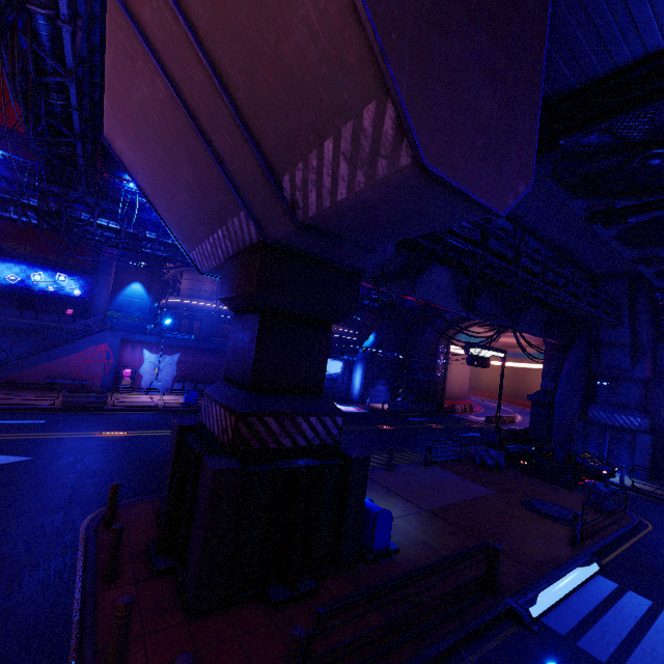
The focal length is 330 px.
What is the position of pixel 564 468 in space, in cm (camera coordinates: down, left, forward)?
(752, -1284, 1830)

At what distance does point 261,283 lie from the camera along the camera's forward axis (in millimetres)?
7395

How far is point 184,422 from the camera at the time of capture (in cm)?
925

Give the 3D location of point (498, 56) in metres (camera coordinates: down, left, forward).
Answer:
(-3.72, -2.25, 4.49)

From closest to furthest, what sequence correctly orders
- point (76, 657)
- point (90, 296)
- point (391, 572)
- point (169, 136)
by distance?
point (76, 657)
point (169, 136)
point (391, 572)
point (90, 296)

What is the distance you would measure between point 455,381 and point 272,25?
46.0m

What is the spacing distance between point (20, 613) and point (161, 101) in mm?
9978

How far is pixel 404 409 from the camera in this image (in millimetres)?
36062

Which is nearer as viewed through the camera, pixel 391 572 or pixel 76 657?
pixel 76 657

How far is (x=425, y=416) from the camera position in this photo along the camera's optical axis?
35.7m

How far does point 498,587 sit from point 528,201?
13991mm

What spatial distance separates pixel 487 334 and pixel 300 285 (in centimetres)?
4392

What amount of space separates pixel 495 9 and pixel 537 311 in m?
22.6

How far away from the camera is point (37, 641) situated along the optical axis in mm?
5480

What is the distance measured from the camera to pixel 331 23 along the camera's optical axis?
3.50m

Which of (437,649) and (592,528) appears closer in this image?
(437,649)

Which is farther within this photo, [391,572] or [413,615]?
[391,572]

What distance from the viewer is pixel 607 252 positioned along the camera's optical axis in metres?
18.3

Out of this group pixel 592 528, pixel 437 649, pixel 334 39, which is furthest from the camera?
pixel 592 528

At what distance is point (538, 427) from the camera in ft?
91.1

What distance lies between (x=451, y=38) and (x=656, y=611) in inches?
522

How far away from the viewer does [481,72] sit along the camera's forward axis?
14.0ft

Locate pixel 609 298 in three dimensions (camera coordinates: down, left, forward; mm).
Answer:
(-2234, -18391, 22000)
